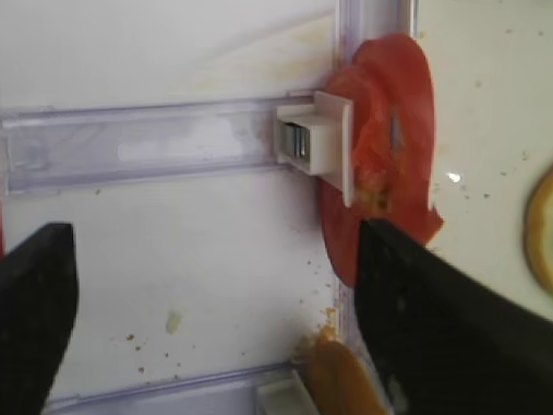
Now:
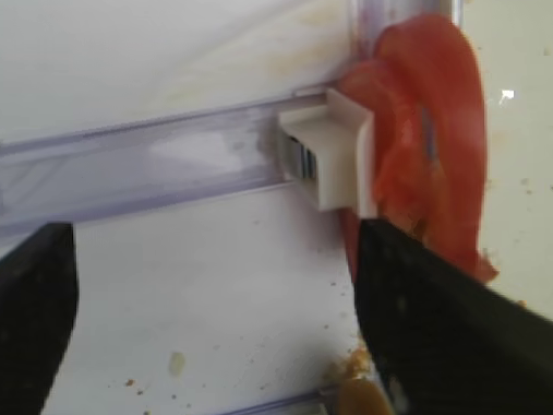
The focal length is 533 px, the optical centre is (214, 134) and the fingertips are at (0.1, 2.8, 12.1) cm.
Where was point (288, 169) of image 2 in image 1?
[281, 152]
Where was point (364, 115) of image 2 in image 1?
[346, 102]
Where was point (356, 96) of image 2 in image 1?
[339, 92]
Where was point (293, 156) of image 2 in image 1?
[287, 140]
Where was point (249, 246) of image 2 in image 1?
[243, 219]
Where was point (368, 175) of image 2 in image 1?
[348, 146]
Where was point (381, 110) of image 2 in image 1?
[360, 97]
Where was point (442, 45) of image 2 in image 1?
[405, 53]
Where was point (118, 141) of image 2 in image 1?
[148, 116]
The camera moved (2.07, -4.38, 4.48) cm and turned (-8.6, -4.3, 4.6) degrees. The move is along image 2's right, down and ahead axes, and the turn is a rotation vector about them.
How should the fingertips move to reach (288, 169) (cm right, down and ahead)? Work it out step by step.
Same point in image 1: (281, 152)
Lens distortion: small
Corrected for the turn = (281, 152) rotated by (8.6, 4.3, -4.6) degrees = (321, 64)
Disparity in y = 64 - 169 = -105 px
Pixels from centre = 64 - 134 = -70 px
Depth = (focal length · move down - pixels from centre · move ahead) / disparity = (533 · (-4.38) - (-70) · 4.48) / (-105) = (-2334.54 - (-313.6)) / (-105) = -2020.94 / (-105) = 19.2 cm
Right of the camera = (x - centre x) · depth / focal length = (288 - 214) · 19.2 / 533 = 2.7 cm
Down from the camera = (y - centre y) · depth / focal length = (169 - 134) · 19.2 / 533 = 1.3 cm
From the fingertips = (right, down, depth) - fingertips = (2.7, 1.3, 19.2) - (0.1, 2.8, 12.1) = (2.6, -1.5, 7.1) cm
If I closed now, would that point be between the fingertips? no
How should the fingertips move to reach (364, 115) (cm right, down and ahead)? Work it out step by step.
Same point in image 1: (346, 102)
Lens distortion: small
Corrected for the turn = (346, 102) rotated by (8.6, 4.3, -4.6) degrees = (386, 6)
Disparity in y = 6 - 115 = -109 px
Pixels from centre = 6 - 134 = -128 px
Depth = (focal length · move down - pixels from centre · move ahead) / disparity = (533 · (-4.38) - (-128) · 4.48) / (-109) = (-2334.54 - (-573.44)) / (-109) = -1761.1 / (-109) = 16.2 cm
Right of the camera = (x - centre x) · depth / focal length = (364 - 214) · 16.2 / 533 = 4.6 cm
Down from the camera = (y - centre y) · depth / focal length = (115 - 134) · 16.2 / 533 = -0.6 cm
From the fingertips = (right, down, depth) - fingertips = (4.6, -0.6, 16.2) - (0.1, 2.8, 12.1) = (4.5, -3.4, 4.1) cm
If I closed now, would that point be between the fingertips? no
